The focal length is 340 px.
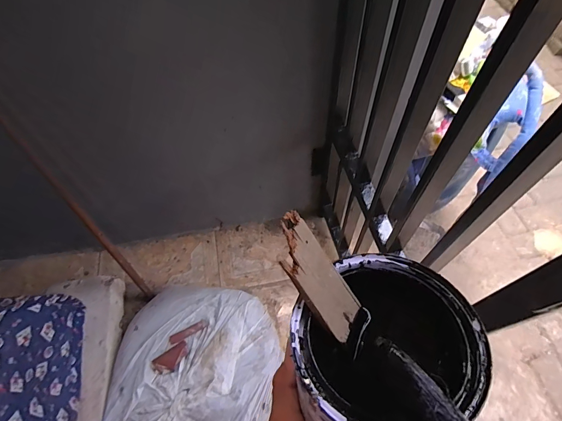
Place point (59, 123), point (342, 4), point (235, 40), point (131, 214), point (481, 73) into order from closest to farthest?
1. point (481, 73)
2. point (342, 4)
3. point (59, 123)
4. point (235, 40)
5. point (131, 214)

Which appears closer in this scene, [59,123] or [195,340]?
[59,123]

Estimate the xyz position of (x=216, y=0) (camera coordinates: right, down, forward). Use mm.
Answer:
(-144, -472, 764)

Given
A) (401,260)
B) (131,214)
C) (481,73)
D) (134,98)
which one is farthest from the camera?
(131,214)

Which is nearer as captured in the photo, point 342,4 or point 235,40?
point 342,4

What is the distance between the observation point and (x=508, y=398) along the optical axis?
42.06 inches

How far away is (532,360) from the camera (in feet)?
3.796

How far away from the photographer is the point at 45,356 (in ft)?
2.419

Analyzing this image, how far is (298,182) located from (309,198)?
77 mm

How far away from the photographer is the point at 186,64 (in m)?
0.792

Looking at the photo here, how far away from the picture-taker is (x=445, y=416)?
13.3 centimetres

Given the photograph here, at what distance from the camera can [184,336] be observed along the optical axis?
3.003 ft

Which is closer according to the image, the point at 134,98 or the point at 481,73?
the point at 481,73

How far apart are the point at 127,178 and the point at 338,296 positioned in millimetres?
848

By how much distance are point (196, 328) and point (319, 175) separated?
0.566m

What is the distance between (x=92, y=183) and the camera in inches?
33.32

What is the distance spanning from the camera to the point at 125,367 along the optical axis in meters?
0.898

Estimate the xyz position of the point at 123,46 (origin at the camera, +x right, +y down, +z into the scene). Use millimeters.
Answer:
(-294, -305, 632)

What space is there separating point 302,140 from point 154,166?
0.412 m

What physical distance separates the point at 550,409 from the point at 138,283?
1363 mm

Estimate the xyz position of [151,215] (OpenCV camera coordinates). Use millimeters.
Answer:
(-414, 18, 1077)

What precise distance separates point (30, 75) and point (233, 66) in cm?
46.5

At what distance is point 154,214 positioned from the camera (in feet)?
3.544
